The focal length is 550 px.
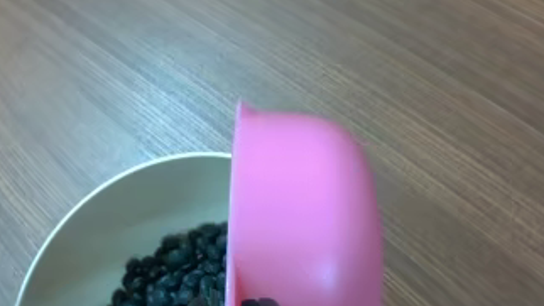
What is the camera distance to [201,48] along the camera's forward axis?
433mm

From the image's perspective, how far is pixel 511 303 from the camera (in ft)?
1.054

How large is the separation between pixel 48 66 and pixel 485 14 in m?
0.350

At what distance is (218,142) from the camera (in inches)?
15.48

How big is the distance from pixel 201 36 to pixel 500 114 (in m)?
0.229

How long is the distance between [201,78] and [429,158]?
0.579 feet

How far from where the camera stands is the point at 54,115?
425 millimetres

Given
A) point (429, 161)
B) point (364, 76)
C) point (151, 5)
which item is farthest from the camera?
point (151, 5)

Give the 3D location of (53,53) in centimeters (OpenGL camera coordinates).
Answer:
(-18.7, 8.6, -45.4)

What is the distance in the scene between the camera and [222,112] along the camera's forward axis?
0.404 metres

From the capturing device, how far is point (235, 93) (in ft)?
1.343

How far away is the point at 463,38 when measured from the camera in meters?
0.401

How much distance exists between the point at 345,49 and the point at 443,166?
0.372 ft

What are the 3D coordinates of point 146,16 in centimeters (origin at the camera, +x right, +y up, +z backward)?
(-10.8, 11.7, -45.6)

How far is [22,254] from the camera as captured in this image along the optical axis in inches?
14.84

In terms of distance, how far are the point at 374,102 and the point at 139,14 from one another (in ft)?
0.704

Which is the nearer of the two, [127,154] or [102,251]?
[102,251]

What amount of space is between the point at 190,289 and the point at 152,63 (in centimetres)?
20.9

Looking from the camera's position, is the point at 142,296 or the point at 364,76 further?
the point at 364,76

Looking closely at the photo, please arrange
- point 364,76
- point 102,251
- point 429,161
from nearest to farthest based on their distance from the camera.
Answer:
point 102,251, point 429,161, point 364,76

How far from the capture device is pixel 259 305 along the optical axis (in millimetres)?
89

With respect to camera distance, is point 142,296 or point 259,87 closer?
point 142,296

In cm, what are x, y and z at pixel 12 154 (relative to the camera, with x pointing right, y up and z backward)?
(-20.2, -0.1, -41.5)
